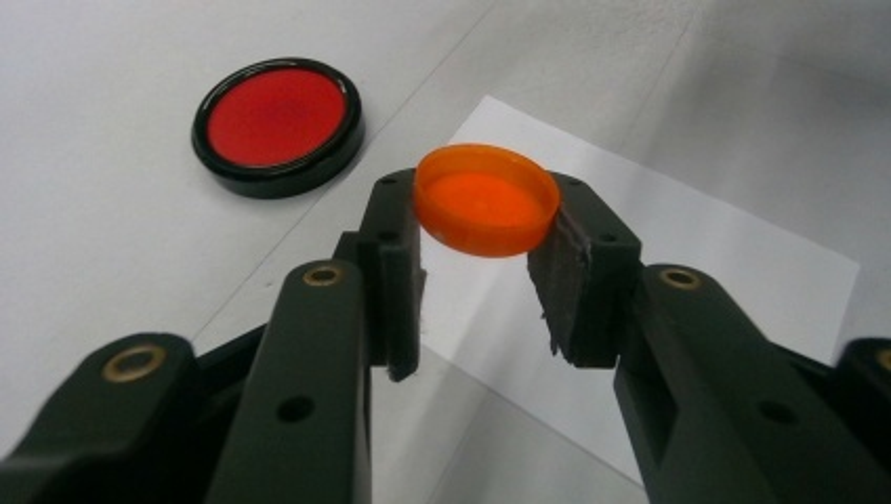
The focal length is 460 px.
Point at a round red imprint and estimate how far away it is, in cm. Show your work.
Pixel: (276, 116)
Edge pixels: (209, 139), (340, 95)
Apparent span = √((340 − 209)² + (139 − 95)²) = 138 px
True span ≈ 5.4 cm
Distance = focal length × true span ÷ apparent span = 460 × 5.4 ÷ 138 = 18.0 cm
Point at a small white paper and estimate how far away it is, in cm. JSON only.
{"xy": [786, 278], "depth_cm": 15.0}
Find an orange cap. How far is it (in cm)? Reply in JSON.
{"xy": [486, 225], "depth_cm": 7.0}
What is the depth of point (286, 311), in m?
0.066
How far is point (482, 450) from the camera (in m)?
0.128
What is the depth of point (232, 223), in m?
0.171
